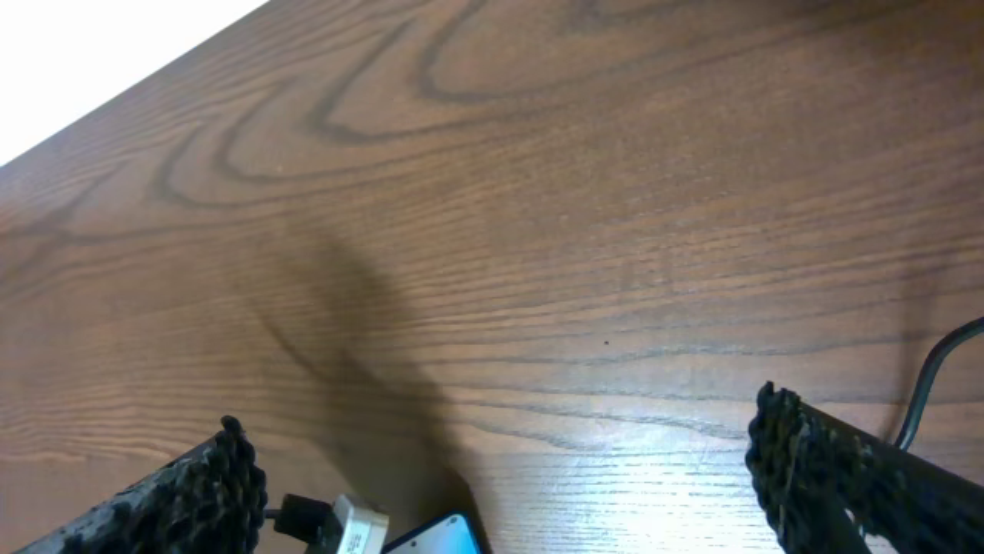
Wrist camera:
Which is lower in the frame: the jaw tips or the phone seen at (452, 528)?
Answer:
the phone seen at (452, 528)
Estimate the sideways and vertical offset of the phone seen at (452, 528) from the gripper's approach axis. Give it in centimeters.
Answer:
2.3 to the left, 21.3 down
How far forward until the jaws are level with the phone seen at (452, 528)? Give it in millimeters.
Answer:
154
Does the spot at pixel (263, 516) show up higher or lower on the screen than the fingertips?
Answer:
lower
